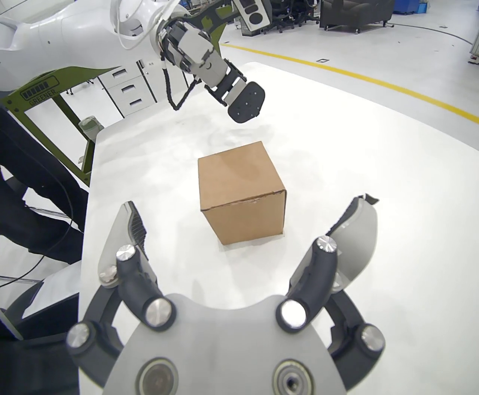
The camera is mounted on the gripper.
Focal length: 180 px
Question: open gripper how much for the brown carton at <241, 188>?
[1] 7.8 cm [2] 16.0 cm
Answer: [1] 7.8 cm

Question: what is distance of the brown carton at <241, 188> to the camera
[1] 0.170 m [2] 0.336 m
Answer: [1] 0.170 m

